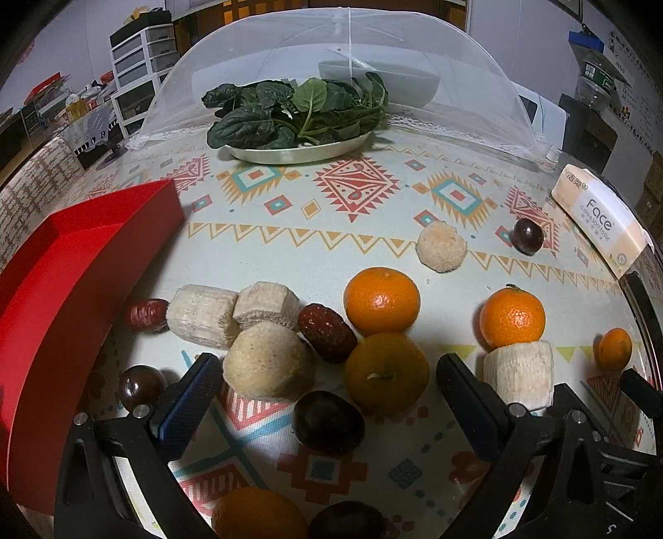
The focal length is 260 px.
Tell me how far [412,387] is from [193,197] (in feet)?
0.730

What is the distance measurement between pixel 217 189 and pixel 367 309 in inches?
7.00

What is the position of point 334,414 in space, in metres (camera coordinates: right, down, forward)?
(0.002, 0.047, 0.081)

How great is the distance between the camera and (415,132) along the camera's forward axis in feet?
0.930

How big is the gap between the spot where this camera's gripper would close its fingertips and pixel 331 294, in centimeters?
2.8

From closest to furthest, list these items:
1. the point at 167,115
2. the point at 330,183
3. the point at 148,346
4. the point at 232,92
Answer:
the point at 148,346
the point at 330,183
the point at 232,92
the point at 167,115

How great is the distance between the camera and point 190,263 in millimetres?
152

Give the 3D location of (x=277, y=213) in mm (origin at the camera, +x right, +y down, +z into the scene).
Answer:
(-38, -49, 179)

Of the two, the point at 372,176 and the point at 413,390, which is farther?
the point at 372,176

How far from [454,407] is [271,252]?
0.132 m

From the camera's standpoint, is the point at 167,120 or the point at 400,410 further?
the point at 167,120

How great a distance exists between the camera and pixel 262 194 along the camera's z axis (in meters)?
0.195

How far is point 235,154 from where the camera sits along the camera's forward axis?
0.723 ft

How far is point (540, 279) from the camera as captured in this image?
144 mm

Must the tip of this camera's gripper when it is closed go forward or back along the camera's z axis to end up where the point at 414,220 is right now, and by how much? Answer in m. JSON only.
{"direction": "forward", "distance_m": 0.045}

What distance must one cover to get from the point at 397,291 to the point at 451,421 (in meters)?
0.068

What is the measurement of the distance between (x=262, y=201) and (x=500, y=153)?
0.321m

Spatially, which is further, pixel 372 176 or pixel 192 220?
pixel 372 176

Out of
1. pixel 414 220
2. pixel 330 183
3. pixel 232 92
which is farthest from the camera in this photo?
pixel 232 92

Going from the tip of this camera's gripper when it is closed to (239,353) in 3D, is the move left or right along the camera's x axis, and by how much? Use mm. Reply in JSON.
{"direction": "left", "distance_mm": 35}

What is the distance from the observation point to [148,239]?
136 millimetres

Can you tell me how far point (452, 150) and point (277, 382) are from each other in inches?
12.39

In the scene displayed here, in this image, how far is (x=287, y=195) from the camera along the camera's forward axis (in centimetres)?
19.3

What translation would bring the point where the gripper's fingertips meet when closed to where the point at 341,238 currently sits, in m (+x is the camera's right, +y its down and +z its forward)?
(0.008, -0.062, 0.033)

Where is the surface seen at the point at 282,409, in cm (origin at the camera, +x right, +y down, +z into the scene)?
(-2.1, 5.7, 10.2)

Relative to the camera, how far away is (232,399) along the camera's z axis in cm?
10.4

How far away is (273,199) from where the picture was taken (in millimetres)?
190
